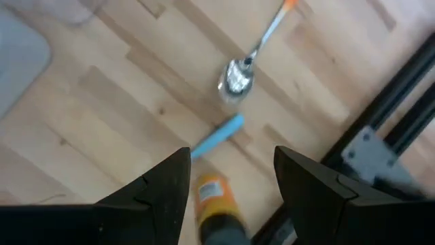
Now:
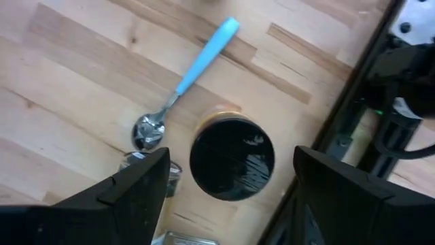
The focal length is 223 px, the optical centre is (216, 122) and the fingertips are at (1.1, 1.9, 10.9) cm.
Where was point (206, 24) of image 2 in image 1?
[221, 114]
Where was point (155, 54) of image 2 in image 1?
[176, 126]
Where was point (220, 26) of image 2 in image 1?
[231, 118]
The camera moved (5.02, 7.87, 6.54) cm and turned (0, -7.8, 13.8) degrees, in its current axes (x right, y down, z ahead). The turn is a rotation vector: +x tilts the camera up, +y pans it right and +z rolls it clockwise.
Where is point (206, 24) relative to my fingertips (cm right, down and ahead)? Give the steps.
Match in image 1: (221, 114)
Lens distortion: small
Corrected for the turn = (221, 114) rotated by (0, 7.8, -13.8) degrees = (249, 109)
Shift in y = 109 - 24 = 85 px
Pixels from centre = 109 - 122 = -13 px
Depth = (focal length * move down - pixels from centre * move ahead) / shift = (223 * 7.87 - (-13) * 6.54) / 85 = (1755.01 - (-85.02)) / 85 = 1840.03 / 85 = 21.6 cm
Right of the camera = (x - centre x) * depth / focal length = (206 - 216) * 21.6 / 223 = -1.0 cm
Down from the camera = (y - centre y) * depth / focal length = (24 - 122) * 21.6 / 223 = -9.5 cm
Offset = (right, down, depth) - fingertips = (-1.0, -9.5, 21.6) - (1.1, 1.9, 10.9) = (-2.1, -11.4, 10.7) cm
Would closing now pinch that exact spot? no
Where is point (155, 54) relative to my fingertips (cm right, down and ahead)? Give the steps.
Match in image 1: (176, 126)
Lens distortion: small
Corrected for the turn = (176, 126) rotated by (0, 7.8, -13.8) degrees = (209, 132)
Shift in y = 132 - 54 = 78 px
Pixels from centre = 132 - 122 = 10 px
Depth = (focal length * move down - pixels from centre * move ahead) / shift = (223 * 7.87 - 10 * 6.54) / 78 = (1755.01 - 65.4) / 78 = 1689.61 / 78 = 21.7 cm
Right of the camera = (x - centre x) * depth / focal length = (155 - 216) * 21.7 / 223 = -5.9 cm
Down from the camera = (y - centre y) * depth / focal length = (54 - 122) * 21.7 / 223 = -6.6 cm
Offset = (right, down, depth) - fingertips = (-5.9, -6.6, 21.7) - (1.1, 1.9, 10.9) = (-7.0, -8.5, 10.8) cm
Would closing now pinch that exact spot? no
